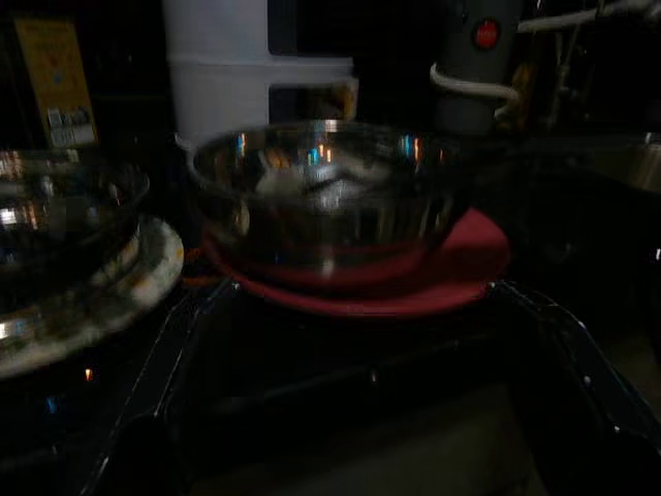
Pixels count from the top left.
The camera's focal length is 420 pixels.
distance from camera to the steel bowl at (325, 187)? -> 286 millimetres
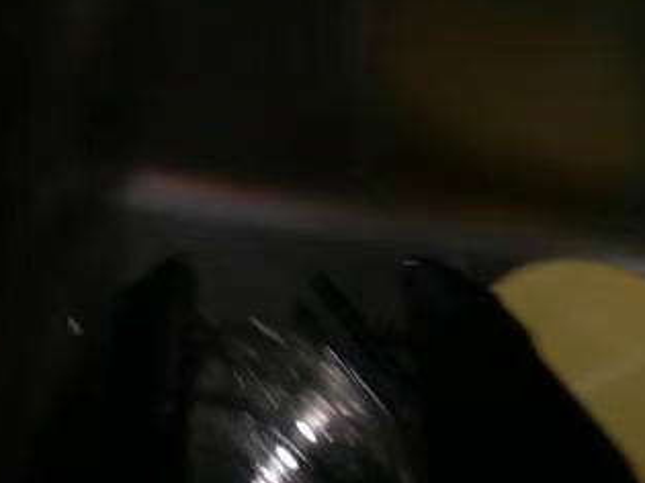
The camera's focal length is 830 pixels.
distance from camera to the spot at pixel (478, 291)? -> 125 millimetres
